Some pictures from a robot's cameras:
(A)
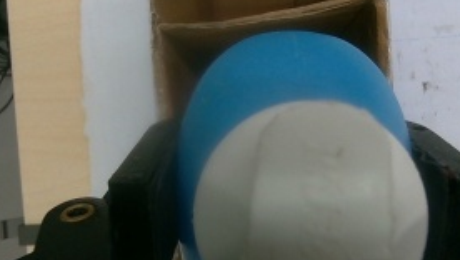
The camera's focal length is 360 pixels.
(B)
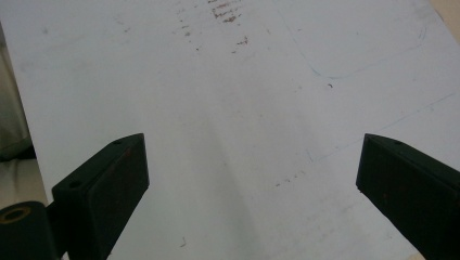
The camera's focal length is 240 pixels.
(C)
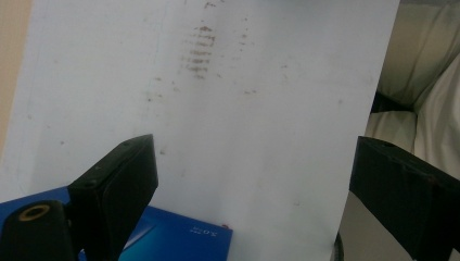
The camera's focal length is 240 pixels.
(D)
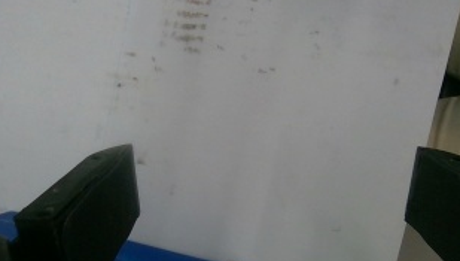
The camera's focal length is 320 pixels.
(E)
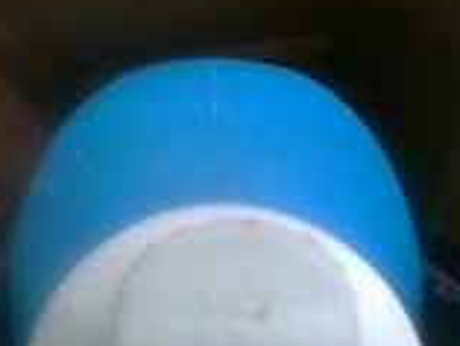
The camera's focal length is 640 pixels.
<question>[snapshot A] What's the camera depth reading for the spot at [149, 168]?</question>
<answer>around 8 centimetres</answer>
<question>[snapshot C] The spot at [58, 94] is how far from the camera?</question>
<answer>around 35 centimetres</answer>
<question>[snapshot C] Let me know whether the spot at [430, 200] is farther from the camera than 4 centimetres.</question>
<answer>yep</answer>
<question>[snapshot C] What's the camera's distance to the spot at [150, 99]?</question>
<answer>around 33 centimetres</answer>
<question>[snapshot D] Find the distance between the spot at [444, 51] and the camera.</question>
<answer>around 29 centimetres</answer>
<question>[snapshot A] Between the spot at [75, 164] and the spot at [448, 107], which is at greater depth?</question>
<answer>the spot at [75, 164]</answer>
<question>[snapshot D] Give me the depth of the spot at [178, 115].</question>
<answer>around 31 centimetres</answer>
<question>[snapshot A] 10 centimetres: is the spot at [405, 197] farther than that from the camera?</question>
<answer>nope</answer>
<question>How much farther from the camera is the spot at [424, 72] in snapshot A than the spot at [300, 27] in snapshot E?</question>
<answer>7 centimetres</answer>
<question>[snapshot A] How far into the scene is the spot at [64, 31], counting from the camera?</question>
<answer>around 36 centimetres</answer>
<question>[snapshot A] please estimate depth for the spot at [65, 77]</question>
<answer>around 37 centimetres</answer>
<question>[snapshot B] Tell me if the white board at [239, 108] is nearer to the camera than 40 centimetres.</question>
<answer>yep</answer>
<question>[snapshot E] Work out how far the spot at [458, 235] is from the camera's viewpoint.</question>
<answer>around 13 centimetres</answer>
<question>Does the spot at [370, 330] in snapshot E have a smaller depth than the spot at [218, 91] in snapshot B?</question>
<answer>yep</answer>
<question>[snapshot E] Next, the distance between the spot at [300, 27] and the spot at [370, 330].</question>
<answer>around 17 centimetres</answer>
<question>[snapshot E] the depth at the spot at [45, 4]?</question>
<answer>around 14 centimetres</answer>
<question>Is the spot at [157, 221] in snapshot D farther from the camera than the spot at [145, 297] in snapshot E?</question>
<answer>yep</answer>
